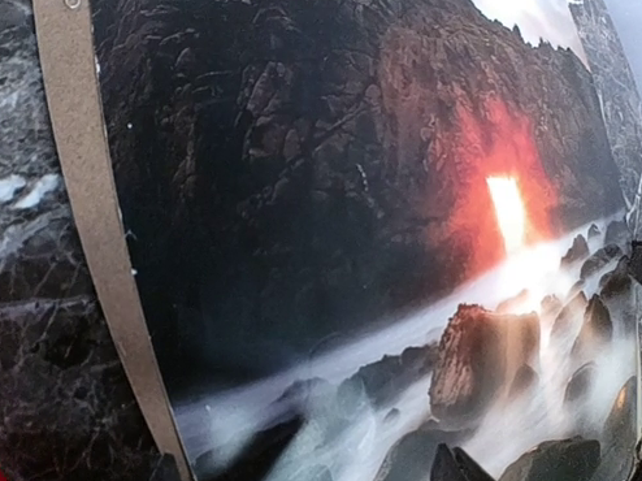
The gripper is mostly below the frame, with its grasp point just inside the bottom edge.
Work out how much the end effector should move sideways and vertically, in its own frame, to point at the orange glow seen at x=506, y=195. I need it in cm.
Move the gripper 8.5 centimetres to the right and 3.4 centimetres up.
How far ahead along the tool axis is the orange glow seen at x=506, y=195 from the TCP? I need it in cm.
About 10.3 centimetres along the axis.
